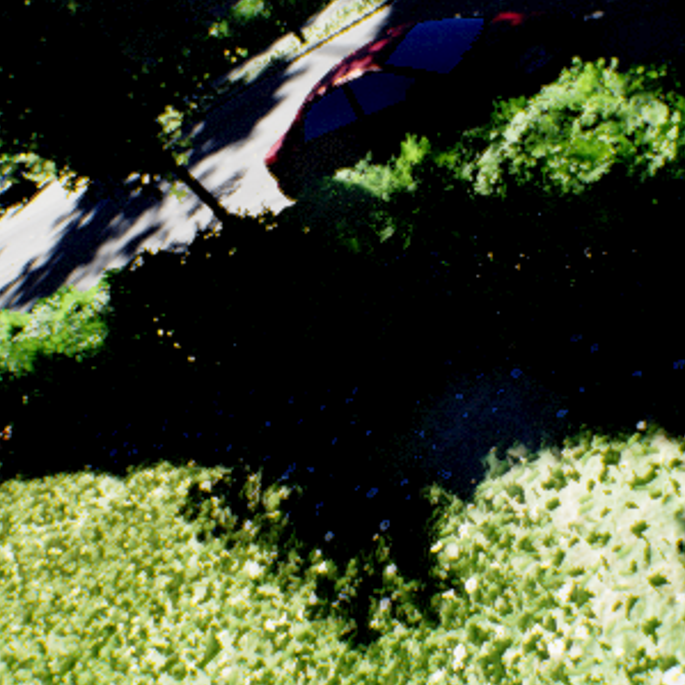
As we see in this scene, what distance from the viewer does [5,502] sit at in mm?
11191

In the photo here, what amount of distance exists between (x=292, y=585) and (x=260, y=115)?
15.2 metres

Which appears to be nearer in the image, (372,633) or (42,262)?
(372,633)

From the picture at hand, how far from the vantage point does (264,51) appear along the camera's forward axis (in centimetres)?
2429

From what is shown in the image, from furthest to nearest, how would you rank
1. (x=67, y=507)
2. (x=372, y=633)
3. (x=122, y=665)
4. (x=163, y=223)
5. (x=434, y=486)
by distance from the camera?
(x=163, y=223) → (x=67, y=507) → (x=122, y=665) → (x=434, y=486) → (x=372, y=633)

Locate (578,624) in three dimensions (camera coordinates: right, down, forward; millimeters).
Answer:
(1289, 1503, 3966)

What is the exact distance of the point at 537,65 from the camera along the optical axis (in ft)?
26.6

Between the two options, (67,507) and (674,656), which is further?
(67,507)

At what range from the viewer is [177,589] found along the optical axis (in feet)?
21.8

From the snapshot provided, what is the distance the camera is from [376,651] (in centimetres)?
473

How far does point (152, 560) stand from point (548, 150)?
5.26 m

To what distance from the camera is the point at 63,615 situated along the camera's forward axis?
753 cm

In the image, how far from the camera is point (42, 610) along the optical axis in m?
7.90

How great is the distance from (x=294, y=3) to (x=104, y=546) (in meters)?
19.7

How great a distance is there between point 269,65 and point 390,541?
19.6m

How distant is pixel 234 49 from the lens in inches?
1029

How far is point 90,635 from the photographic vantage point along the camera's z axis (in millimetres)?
6964

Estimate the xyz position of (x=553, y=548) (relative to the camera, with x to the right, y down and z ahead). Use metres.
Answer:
(1.31, 1.25, 4.51)

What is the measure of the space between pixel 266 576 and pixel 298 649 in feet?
2.75

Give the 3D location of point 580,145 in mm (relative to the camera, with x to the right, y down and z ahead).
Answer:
(1481, -1224, 4332)

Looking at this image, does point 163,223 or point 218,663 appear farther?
point 163,223

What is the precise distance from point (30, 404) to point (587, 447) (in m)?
9.10

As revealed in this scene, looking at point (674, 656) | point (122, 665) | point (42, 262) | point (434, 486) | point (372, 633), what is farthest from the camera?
point (42, 262)
